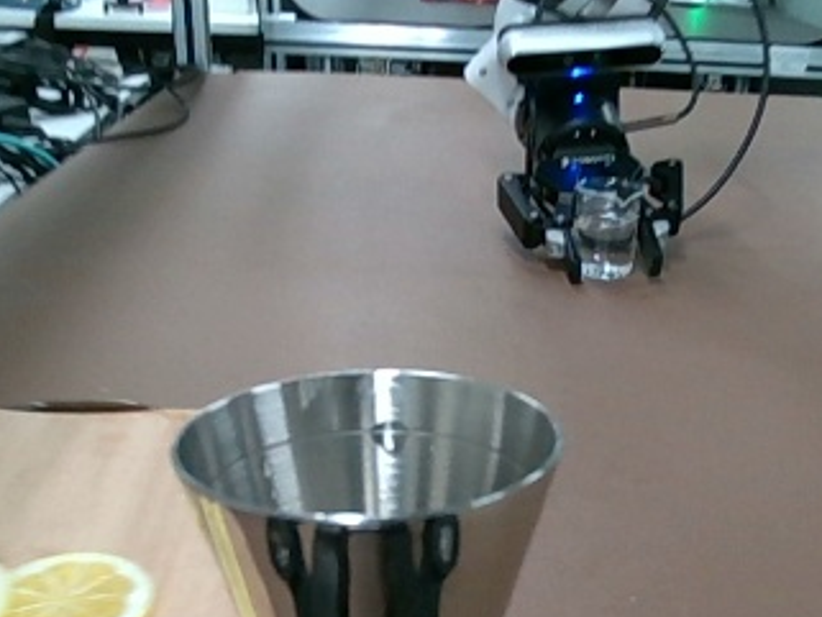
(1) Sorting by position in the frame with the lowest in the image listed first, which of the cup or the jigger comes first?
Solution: the jigger
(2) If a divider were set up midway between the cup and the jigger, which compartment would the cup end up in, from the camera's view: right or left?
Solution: right
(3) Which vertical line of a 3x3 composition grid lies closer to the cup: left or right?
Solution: right
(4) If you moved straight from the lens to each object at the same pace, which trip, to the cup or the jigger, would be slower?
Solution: the cup
